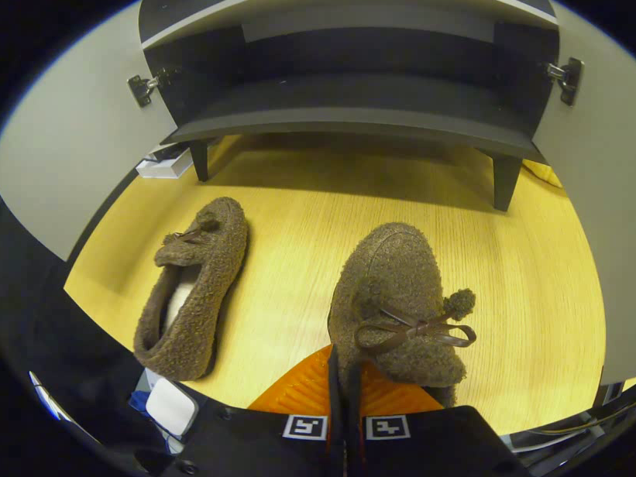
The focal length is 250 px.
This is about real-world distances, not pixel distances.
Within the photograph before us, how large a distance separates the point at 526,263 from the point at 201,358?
1.217 feet

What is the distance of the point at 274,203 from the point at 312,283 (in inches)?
5.80

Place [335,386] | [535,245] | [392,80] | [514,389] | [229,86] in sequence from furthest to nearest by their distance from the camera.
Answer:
[229,86] > [392,80] > [535,245] > [514,389] > [335,386]

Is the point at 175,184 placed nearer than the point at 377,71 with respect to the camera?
No

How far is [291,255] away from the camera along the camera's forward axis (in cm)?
28.1

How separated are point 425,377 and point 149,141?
0.393m

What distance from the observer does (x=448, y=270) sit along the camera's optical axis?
0.235 m

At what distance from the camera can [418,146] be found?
381 mm

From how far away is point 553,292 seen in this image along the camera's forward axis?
18.5cm

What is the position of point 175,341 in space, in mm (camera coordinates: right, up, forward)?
(-122, -95, 166)

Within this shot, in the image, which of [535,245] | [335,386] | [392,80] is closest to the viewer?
[335,386]

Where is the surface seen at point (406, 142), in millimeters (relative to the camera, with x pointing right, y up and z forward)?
(153, 198, 393)

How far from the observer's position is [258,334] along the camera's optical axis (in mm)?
227

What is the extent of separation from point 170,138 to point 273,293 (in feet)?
0.937

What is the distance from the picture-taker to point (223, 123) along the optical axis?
270 millimetres

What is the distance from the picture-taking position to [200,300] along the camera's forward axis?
200 millimetres

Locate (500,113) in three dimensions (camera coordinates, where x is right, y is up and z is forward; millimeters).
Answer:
(223, 185, 210)

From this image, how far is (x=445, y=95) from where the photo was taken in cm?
24.9

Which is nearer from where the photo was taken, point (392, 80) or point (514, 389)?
point (514, 389)

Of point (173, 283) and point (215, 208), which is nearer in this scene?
point (173, 283)

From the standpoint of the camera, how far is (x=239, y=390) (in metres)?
0.190

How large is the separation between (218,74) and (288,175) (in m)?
0.266

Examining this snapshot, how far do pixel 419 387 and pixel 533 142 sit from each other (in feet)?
0.891
